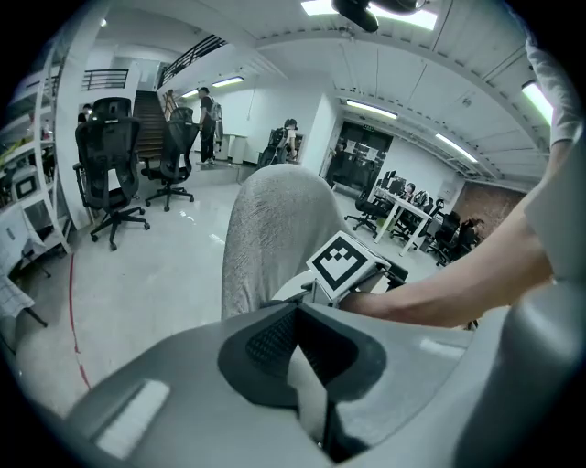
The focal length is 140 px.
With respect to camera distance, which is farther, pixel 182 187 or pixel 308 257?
pixel 182 187

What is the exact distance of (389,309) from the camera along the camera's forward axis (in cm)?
12.1

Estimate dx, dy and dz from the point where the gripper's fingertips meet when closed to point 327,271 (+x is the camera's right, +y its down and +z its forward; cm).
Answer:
(3.1, -1.4, 4.8)

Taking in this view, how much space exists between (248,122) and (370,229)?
3922 mm

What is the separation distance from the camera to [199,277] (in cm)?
82.1

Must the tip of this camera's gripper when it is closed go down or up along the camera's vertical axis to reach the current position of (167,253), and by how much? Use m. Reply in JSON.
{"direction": "down", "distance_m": 0.075}

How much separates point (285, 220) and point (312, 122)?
3.27 metres

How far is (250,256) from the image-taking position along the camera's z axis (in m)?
0.17

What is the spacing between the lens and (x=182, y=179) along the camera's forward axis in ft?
4.42

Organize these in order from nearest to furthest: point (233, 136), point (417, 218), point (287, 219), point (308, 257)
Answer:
point (287, 219)
point (308, 257)
point (417, 218)
point (233, 136)

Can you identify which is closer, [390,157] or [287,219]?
[287,219]

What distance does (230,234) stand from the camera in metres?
0.15

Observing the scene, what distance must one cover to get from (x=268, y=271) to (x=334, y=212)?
0.735ft

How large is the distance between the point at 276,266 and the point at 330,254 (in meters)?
0.13

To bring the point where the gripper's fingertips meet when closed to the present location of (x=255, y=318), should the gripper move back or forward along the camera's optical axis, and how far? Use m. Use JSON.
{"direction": "back", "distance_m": 0.032}

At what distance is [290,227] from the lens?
267mm

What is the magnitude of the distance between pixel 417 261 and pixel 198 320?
2.95 meters

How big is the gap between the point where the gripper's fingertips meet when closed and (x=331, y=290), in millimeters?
46

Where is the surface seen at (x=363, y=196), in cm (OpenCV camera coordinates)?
(112.8, -67.7, 208.4)

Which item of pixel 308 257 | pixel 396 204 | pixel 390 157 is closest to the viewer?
pixel 308 257

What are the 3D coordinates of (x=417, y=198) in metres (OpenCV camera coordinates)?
(2.837, -0.892, 2.521)

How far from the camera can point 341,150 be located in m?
4.23

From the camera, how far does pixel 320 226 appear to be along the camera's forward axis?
0.34 meters

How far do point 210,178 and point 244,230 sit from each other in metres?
2.67

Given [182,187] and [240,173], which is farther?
[240,173]

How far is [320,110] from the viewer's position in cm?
237.1

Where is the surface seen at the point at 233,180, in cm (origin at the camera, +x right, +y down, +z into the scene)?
(-123.8, -117.6, 261.7)
